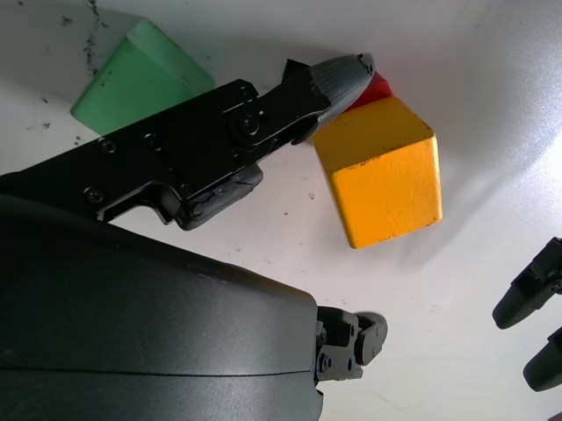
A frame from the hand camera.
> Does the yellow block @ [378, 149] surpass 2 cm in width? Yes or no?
Yes.
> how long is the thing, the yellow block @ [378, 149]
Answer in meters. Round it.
~0.06 m.
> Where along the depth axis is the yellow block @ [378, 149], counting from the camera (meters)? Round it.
~0.14 m.
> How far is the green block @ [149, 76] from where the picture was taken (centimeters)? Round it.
~16 cm.
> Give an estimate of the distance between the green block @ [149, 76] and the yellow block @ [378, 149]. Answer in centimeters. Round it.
~11 cm.
